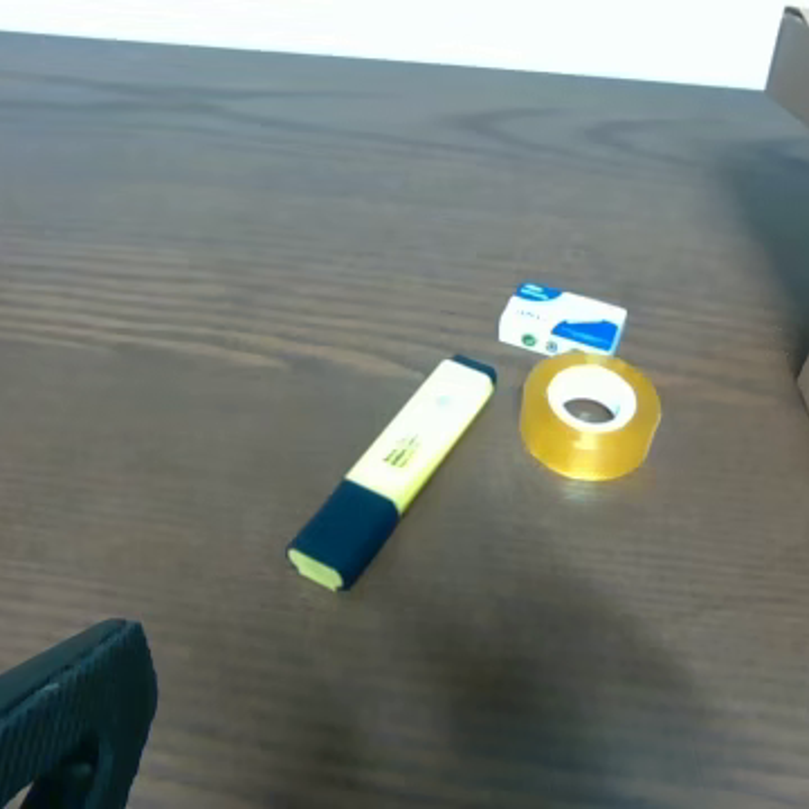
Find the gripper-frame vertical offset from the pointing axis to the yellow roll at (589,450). The gripper should go 2.6 in down.
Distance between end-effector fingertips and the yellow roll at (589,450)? It's 7.5 in.
